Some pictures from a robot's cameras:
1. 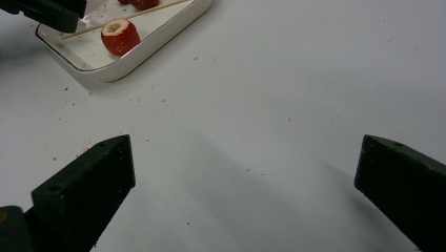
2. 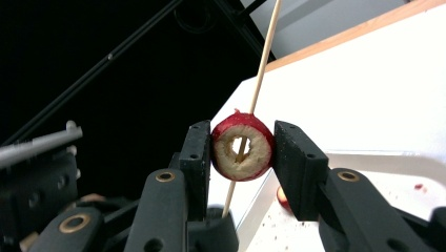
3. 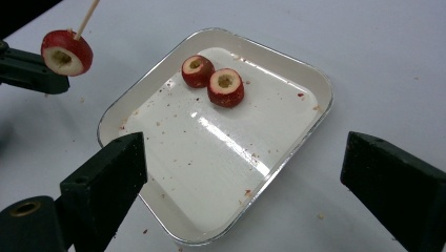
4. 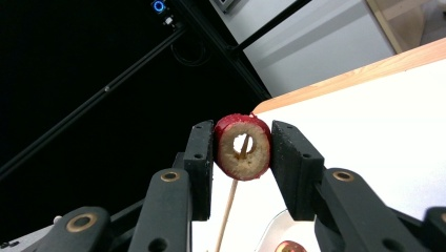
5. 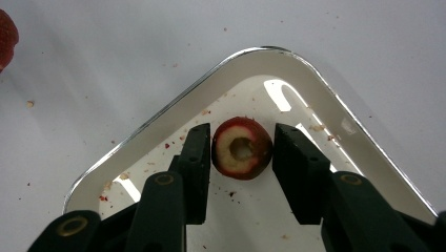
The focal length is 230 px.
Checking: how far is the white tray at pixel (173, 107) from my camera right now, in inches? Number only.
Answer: 4.4
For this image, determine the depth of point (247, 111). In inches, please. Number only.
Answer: 4.7
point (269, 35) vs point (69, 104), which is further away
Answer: point (69, 104)
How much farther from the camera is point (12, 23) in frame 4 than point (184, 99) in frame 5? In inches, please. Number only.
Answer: 37.6
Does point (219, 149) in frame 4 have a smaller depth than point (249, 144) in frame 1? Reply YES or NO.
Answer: YES.
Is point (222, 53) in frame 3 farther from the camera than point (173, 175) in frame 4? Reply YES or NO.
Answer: YES.
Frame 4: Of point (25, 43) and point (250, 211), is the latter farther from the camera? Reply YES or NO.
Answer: NO.
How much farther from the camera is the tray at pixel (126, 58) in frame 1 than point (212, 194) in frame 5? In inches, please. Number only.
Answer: 2.0
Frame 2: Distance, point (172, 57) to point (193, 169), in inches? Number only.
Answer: 57.4
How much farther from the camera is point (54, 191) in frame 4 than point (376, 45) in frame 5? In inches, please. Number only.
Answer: 38.5
